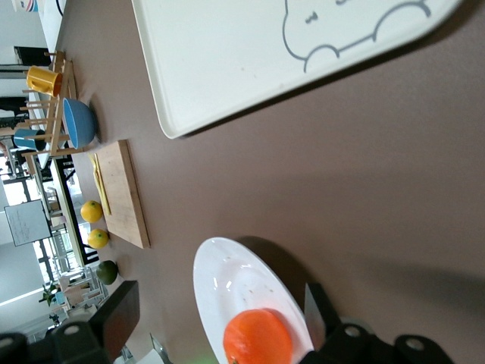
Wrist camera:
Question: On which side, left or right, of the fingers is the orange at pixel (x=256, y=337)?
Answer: The answer is right.

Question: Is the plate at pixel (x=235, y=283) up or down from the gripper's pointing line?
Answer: It's down in the gripper's frame.

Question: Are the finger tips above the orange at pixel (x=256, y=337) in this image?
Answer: Yes.

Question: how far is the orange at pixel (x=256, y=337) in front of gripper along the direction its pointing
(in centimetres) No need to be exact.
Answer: It's 11 cm.

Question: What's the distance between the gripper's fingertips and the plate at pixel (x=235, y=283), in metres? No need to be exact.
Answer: Something like 0.21 m.

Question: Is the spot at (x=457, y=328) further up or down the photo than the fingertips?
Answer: In the photo, the spot at (x=457, y=328) appears further down.

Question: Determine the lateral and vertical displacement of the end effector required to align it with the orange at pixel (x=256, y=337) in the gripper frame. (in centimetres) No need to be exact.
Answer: Move 2 cm right and 10 cm down.

